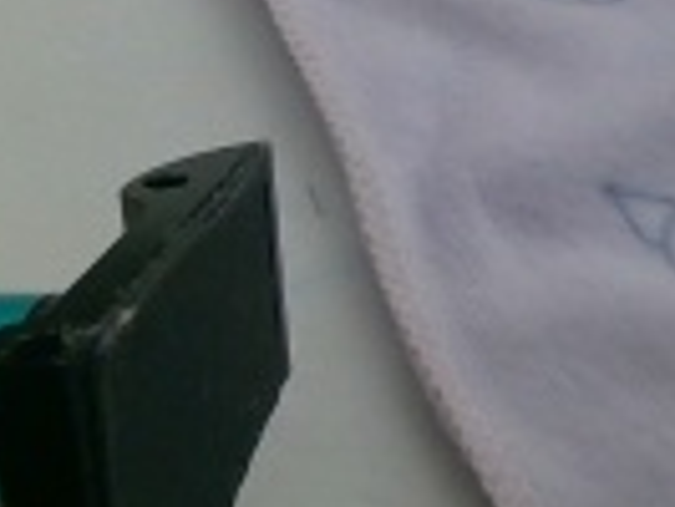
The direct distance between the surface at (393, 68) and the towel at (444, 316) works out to 4.4 centimeters.
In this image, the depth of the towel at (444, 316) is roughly 14.6 centimeters.
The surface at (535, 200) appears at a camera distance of 15.7 centimeters.
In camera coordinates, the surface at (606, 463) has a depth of 13.5 centimeters.
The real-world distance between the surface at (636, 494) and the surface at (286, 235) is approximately 5.7 centimeters.
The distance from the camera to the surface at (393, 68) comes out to 17.0 centimeters.
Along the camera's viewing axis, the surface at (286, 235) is 15.2 centimeters out.
